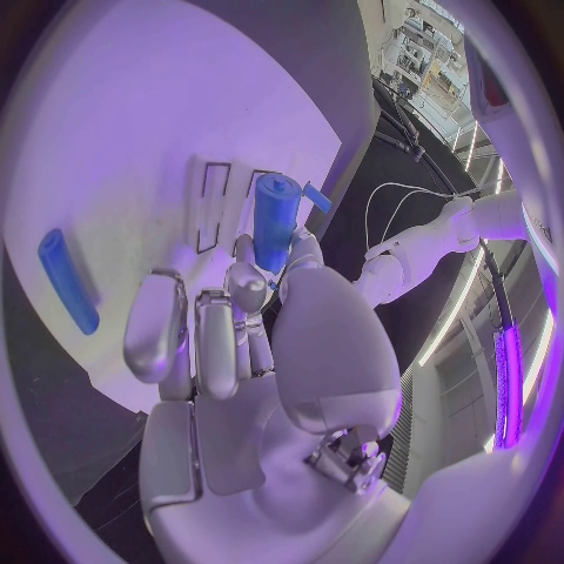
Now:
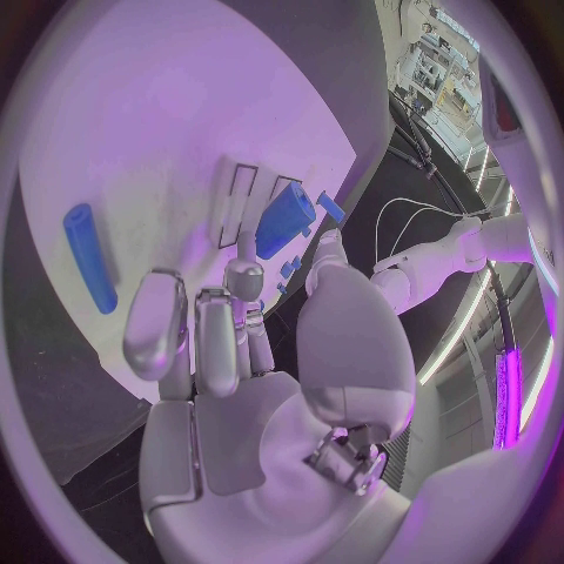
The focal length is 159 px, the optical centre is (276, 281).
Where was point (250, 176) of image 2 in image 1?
[223, 174]
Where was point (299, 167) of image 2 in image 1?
[279, 159]
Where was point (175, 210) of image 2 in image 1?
[148, 221]
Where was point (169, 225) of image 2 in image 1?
[143, 236]
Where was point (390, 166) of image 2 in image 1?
[377, 151]
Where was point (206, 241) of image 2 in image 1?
[184, 247]
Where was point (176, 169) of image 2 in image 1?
[144, 179]
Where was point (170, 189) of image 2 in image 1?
[140, 200]
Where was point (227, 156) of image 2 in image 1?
[197, 157]
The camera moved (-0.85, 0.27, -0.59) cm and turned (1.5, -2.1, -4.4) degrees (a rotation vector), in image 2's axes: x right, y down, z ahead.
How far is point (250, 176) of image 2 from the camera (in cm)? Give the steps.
Same point in image 1: (223, 174)
Lens distortion: too large to triangulate
Depth ≈ 10.0 cm
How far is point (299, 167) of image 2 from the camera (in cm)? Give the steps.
Same point in image 1: (279, 159)
Lens distortion: too large to triangulate
Depth ≈ 15.1 cm
